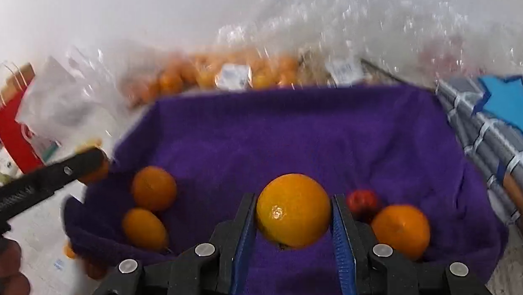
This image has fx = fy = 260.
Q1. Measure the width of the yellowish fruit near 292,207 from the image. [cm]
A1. About 3.1 cm.

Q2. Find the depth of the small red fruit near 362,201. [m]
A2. It's about 0.172 m away.

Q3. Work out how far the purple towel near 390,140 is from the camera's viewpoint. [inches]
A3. About 9.2 in.

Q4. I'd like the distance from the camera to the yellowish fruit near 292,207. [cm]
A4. Looks like 10.0 cm.

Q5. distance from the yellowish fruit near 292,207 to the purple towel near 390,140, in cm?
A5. Close to 16.5 cm.

